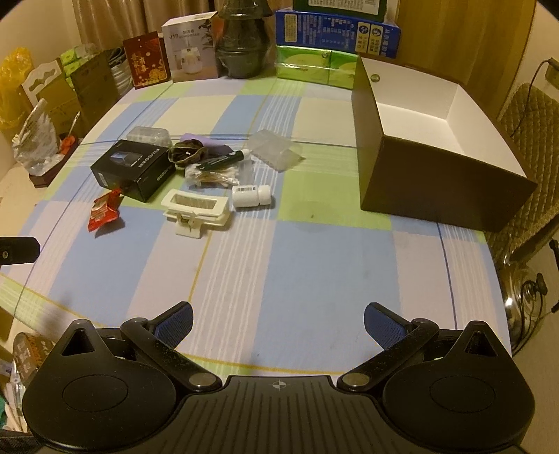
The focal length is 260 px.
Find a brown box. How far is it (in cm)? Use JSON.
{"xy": [433, 158], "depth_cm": 23.9}
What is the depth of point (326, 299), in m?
0.265
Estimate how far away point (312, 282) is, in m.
0.276
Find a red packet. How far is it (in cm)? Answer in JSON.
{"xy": [103, 212], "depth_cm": 30.2}
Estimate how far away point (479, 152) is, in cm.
36.3
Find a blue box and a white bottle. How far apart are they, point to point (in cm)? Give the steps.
Blue box: at (317, 30), depth ≈ 44.1 cm
White bottle: at (245, 196), depth ≈ 31.8 cm
Difference in the image plane ≈ 43.8 cm
Depth difference = 44.1 − 31.8 = 12.3 cm
Straight-line distance = √(difference in the image plane² + depth difference²) = √(43.8² + 12.3²) = 45.5 cm
